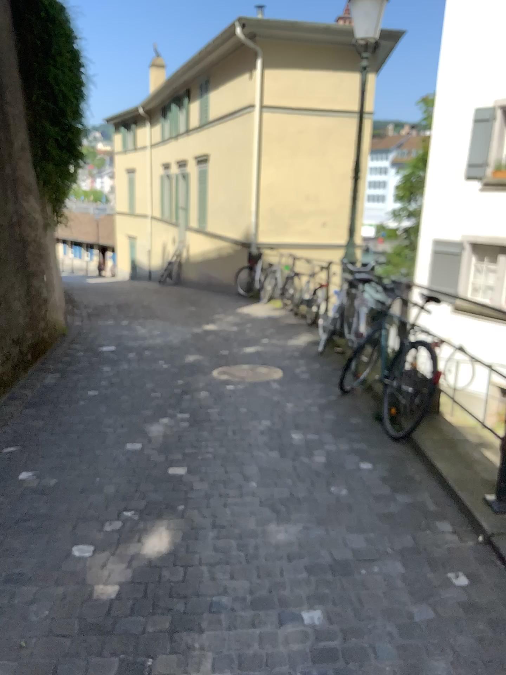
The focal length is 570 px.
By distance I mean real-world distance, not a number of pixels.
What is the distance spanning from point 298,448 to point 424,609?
5.46ft

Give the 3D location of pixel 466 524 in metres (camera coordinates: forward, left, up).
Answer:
(2.72, -1.01, -0.90)

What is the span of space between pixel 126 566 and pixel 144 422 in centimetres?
188

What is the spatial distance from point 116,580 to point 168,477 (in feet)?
3.24

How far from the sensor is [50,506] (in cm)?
293

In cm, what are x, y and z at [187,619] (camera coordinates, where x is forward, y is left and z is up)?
(207, 24, -103)

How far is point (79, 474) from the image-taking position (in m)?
3.31

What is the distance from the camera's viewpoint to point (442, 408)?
4.26 metres

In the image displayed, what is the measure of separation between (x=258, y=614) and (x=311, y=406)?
2.62m

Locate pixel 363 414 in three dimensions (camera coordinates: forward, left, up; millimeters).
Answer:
(4441, -854, -611)

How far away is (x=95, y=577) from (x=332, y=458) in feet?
5.50

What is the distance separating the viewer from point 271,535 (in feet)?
8.66

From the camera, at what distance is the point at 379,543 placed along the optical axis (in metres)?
2.56

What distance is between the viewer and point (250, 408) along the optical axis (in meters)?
4.55

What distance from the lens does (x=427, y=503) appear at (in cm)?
293

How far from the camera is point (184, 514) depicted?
2.84 m

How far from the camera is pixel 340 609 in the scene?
6.96 feet
